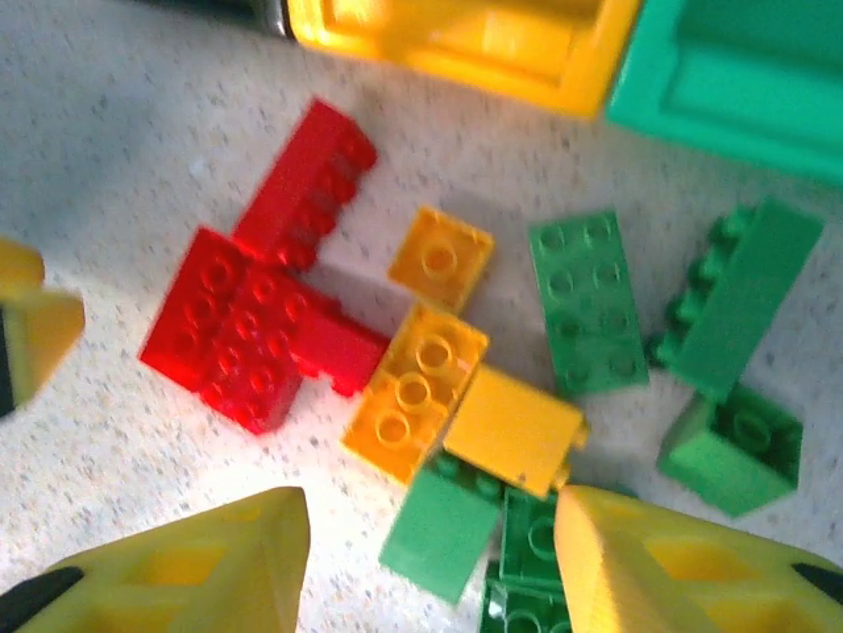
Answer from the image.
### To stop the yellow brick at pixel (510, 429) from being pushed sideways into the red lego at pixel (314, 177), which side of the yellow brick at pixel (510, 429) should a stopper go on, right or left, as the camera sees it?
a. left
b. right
a

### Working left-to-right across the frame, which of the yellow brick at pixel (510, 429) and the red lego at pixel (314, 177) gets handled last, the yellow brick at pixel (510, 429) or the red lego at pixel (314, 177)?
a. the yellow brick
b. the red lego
a

